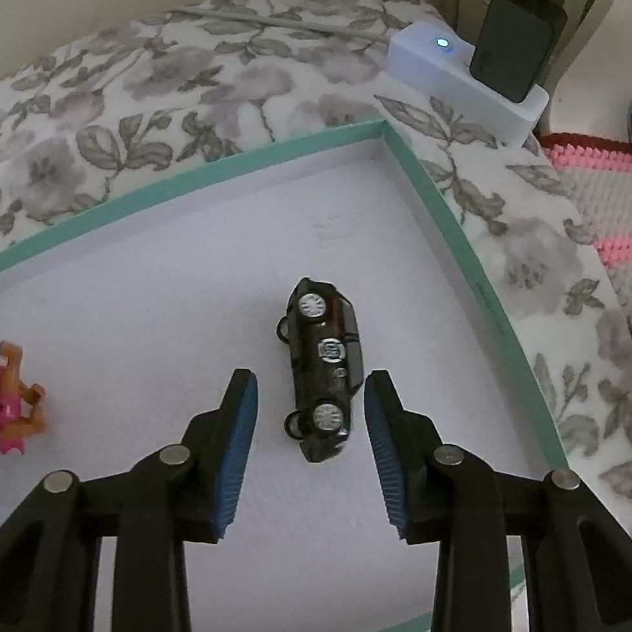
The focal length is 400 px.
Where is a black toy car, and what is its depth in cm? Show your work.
Location: (323, 370)
Endpoints: (314, 280), (330, 458)
Span in pixels = √((330 - 314)² + (458 - 280)²) = 179 px
Physical span ≈ 7.0 cm
Distance from the camera = focal length · physical span / span in pixels = 400 · 7.0 / 179 = 15.6 cm
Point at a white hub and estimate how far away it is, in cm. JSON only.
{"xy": [468, 80], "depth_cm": 22.1}
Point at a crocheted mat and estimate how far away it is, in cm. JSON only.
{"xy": [616, 203], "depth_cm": 22.7}
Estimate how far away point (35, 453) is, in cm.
15.9
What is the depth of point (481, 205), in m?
0.212
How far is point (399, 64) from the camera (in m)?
0.248
